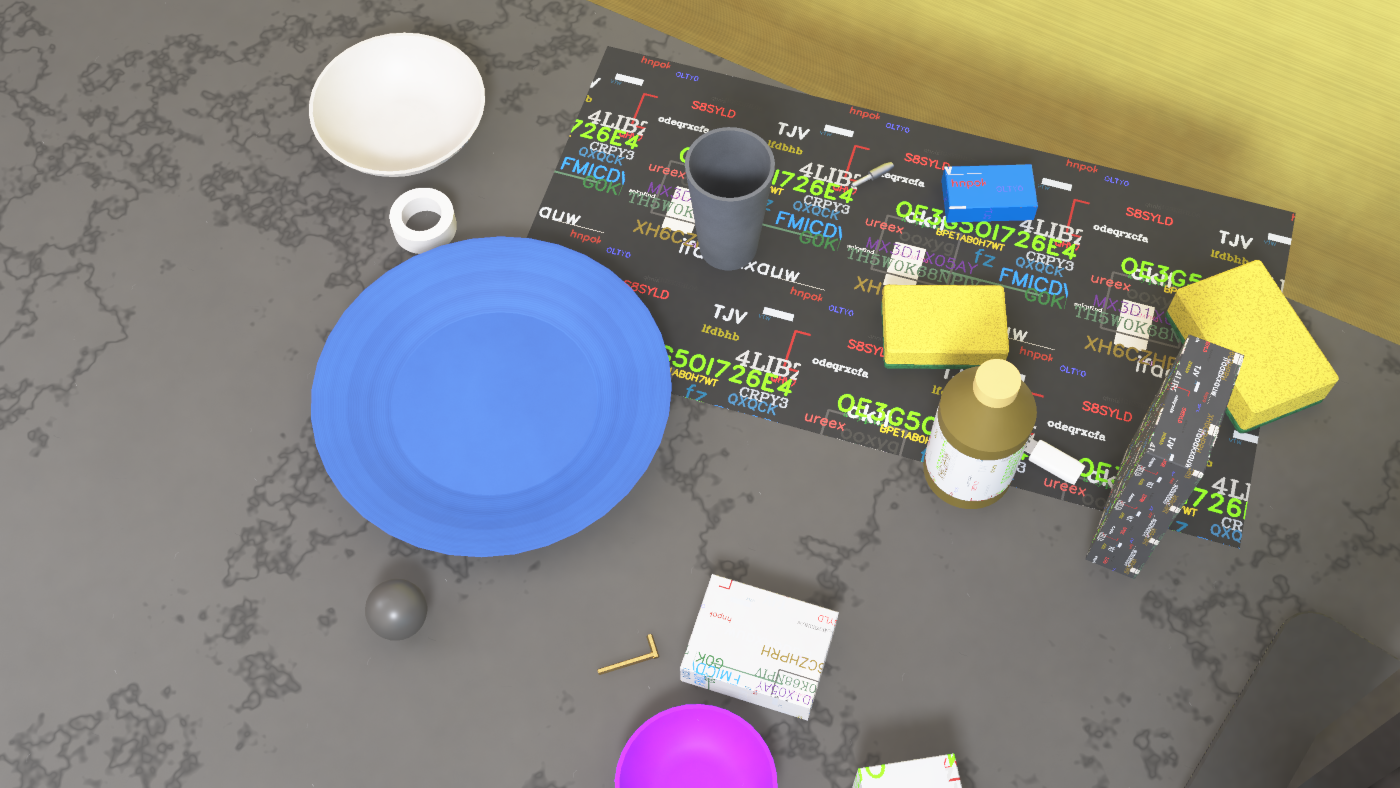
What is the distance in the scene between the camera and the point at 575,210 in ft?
4.26

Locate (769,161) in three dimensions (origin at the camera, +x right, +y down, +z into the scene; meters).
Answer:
(0.051, -0.171, 1.188)

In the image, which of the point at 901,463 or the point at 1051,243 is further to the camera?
the point at 1051,243

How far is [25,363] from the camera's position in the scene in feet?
4.06

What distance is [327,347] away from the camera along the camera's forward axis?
1214mm

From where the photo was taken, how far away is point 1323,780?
100.7cm

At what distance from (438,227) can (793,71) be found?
0.79m

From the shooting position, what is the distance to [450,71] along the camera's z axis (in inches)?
52.64

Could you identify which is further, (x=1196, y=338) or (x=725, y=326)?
(x=725, y=326)

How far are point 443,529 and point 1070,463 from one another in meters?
0.46

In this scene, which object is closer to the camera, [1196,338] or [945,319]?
[1196,338]

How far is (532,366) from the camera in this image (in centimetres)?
122.9

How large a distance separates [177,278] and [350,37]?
0.27 m

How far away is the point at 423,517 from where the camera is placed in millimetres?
1161

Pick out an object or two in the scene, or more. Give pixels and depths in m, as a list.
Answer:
- plate [491, 396]: 1.218 m
- sponge [943, 326]: 1.216 m

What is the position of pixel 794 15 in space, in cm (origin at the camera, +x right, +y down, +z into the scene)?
(10.9, -43.6, 185.5)

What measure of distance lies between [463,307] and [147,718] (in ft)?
1.24

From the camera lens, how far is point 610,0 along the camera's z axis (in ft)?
6.59
